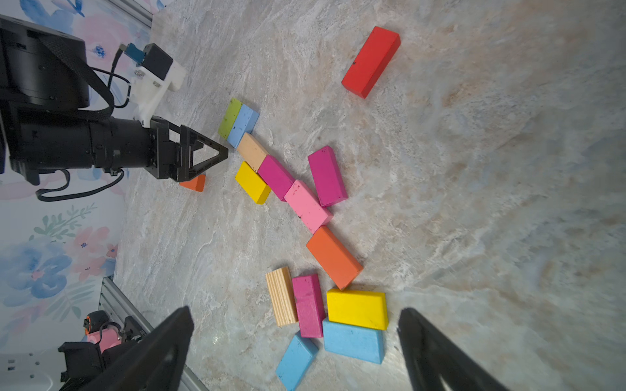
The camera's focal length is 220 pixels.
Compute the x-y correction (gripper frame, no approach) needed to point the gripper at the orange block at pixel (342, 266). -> Go 4 centimeters right and 8 centimeters down.
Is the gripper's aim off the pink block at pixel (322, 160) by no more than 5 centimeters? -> Yep
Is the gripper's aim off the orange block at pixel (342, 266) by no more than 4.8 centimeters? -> Nope
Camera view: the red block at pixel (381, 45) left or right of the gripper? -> Right, as far as I can tell.
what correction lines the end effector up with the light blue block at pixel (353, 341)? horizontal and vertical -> Move 5 centimeters right and 13 centimeters down.
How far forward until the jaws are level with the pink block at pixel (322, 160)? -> About 18 centimeters.
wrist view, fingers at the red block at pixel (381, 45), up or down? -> Up.
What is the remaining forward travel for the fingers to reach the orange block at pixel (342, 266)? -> Approximately 11 centimeters.
